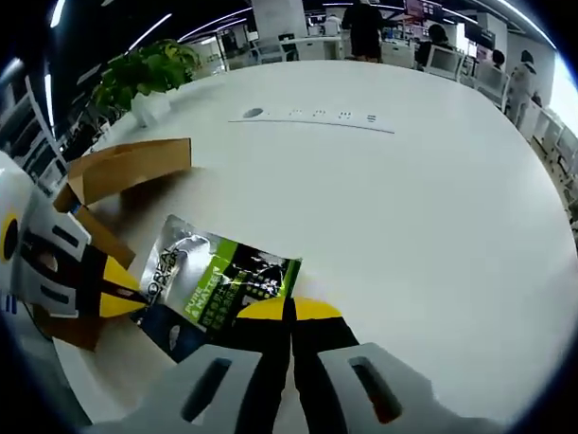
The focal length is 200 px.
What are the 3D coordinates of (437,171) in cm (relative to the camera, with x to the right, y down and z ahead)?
(17.3, -5.2, 18.0)

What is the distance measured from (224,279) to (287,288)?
0.050 meters

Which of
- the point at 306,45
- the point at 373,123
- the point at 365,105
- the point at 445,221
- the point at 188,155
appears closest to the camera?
the point at 445,221

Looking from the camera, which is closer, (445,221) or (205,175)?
(445,221)

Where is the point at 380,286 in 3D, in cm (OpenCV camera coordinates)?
(6.5, 5.0, 12.6)

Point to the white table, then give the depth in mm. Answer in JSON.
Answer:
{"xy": [440, 204], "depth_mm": 155}

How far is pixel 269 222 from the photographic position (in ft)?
0.582

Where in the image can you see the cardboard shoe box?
[118, 175]

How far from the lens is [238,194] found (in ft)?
0.673

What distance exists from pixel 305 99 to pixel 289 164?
0.680ft

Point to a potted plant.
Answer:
(142, 73)

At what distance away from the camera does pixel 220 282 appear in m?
0.143

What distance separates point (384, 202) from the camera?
0.169m

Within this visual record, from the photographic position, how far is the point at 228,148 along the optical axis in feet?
0.889

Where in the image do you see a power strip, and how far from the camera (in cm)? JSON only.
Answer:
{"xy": [312, 117], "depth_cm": 28.8}

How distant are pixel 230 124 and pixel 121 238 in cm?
26.5

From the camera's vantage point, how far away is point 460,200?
5.96 inches

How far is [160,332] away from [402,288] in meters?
0.195

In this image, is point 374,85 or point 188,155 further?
point 374,85

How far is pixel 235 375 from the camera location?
0.148ft

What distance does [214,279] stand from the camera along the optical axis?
0.145 metres
